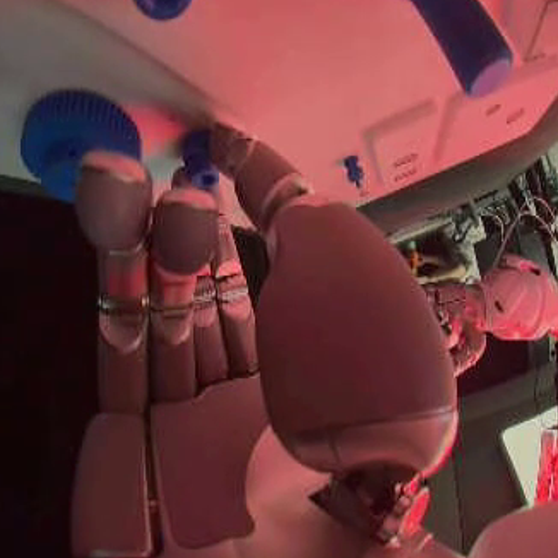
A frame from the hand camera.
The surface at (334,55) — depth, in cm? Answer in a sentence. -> Measured from the camera, the surface at (334,55) is 7.2 centimeters away.
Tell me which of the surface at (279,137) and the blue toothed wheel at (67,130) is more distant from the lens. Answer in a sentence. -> Comparing how far the surface at (279,137) and the blue toothed wheel at (67,130) are from the camera, the farther is the surface at (279,137).
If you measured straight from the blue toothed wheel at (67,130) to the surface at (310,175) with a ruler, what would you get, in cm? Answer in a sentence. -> The distance of the blue toothed wheel at (67,130) from the surface at (310,175) is about 16.8 centimeters.
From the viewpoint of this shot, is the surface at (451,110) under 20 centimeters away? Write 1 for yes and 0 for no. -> 1
